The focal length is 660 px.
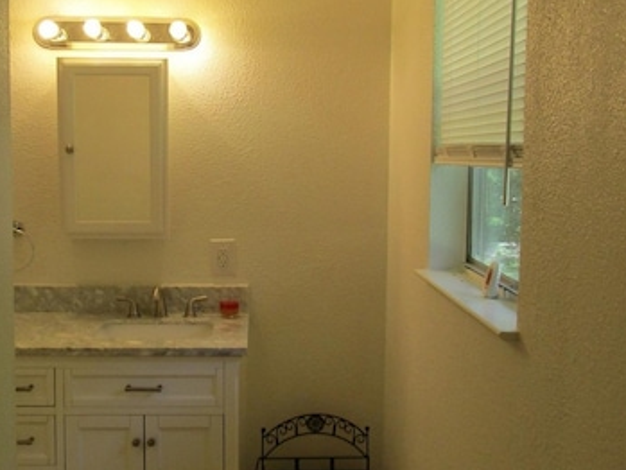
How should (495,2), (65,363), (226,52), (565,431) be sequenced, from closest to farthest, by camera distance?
(565,431), (495,2), (65,363), (226,52)

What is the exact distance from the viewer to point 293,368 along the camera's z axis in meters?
2.63

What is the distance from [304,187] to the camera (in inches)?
101

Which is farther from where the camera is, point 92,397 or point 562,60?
point 92,397

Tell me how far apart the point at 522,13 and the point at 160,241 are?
1.66 m

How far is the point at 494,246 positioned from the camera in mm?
1743

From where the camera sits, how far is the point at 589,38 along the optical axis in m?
0.96

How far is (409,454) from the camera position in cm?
218

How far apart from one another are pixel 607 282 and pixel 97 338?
173cm

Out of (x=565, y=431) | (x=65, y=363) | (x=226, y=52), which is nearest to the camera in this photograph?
(x=565, y=431)

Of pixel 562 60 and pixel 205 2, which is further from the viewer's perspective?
pixel 205 2

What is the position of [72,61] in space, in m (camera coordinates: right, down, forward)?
(-0.89, -0.64, 2.39)

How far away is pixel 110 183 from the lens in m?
2.45

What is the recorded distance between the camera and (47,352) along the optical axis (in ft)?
6.82

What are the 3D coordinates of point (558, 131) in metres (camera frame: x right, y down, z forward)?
(0.39, -0.16, 1.06)

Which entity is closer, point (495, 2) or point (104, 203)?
point (495, 2)

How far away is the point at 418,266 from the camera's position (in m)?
2.06

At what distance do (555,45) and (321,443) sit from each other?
1.97m

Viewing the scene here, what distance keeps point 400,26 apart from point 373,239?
2.64ft

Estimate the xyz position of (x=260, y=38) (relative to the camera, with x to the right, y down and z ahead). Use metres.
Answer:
(-0.20, -0.75, 2.49)

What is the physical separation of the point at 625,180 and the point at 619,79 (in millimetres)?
132

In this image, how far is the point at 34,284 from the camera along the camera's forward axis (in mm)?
2530

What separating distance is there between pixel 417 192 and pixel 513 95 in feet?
2.49
